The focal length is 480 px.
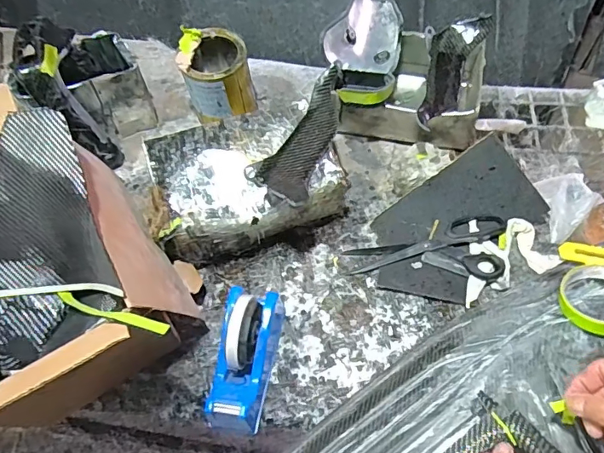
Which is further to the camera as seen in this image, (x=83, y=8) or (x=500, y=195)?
(x=83, y=8)

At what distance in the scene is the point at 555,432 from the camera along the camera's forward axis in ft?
1.41

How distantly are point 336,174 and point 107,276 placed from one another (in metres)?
0.31

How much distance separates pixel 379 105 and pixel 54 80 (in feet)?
1.50

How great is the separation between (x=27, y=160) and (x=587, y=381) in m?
0.56

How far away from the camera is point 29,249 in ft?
1.70

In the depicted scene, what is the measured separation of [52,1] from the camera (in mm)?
1469

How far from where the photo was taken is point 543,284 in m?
0.52

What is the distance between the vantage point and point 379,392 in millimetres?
528

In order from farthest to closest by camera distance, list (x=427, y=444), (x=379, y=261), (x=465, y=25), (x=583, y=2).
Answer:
(x=583, y=2)
(x=465, y=25)
(x=379, y=261)
(x=427, y=444)

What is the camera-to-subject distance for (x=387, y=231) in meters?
0.71

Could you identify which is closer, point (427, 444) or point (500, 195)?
point (427, 444)

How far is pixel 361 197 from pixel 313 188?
137 mm

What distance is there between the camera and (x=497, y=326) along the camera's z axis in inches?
20.53

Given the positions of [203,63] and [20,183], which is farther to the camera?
[203,63]

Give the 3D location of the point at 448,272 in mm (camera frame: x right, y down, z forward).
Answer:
(206, 65, 661)

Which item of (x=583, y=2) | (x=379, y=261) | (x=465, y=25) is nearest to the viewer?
(x=379, y=261)

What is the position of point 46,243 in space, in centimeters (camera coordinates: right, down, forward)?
(-26.2, 1.8, 50.6)

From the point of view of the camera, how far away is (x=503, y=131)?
811 mm

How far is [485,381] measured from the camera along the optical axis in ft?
1.55

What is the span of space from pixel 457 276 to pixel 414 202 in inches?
5.24

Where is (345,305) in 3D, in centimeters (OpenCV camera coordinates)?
(6.0, 10.9, 65.6)

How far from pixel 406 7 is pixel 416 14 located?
36 millimetres
